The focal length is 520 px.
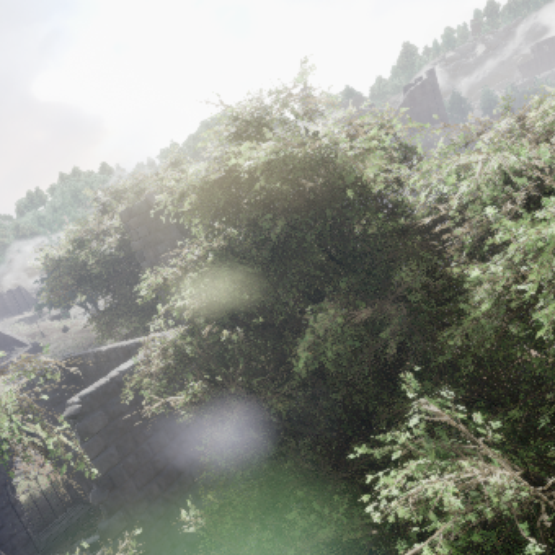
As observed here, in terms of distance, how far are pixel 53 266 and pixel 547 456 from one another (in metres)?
23.7

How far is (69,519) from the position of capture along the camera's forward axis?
1450 centimetres

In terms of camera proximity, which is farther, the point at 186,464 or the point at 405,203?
the point at 186,464

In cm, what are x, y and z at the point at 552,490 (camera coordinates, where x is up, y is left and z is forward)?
(-107, -136, 266)

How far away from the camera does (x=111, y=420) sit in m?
10.4

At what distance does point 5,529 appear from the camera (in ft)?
42.5

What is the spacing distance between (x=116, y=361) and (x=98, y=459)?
5001 mm

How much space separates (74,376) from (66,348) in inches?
1303

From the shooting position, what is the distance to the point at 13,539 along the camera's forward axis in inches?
514

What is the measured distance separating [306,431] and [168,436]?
5.46 meters

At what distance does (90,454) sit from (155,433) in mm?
1819

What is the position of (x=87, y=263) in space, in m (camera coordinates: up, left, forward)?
(0.60, 8.66, 23.18)

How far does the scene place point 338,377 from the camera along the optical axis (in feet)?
21.3

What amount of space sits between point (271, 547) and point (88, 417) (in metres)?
6.53

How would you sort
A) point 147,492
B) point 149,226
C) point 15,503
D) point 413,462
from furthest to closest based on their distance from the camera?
point 149,226, point 15,503, point 147,492, point 413,462

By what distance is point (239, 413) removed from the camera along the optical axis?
5.67 m

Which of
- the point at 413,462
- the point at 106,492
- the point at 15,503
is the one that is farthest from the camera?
the point at 15,503

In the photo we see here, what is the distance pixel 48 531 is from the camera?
1401 cm

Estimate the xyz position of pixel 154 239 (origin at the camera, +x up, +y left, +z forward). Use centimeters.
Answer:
(137, 461, 1934)

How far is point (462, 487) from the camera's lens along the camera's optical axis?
2468mm

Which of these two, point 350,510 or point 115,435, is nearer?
point 350,510

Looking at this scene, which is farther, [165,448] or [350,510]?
[165,448]

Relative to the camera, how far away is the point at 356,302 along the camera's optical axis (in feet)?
17.3
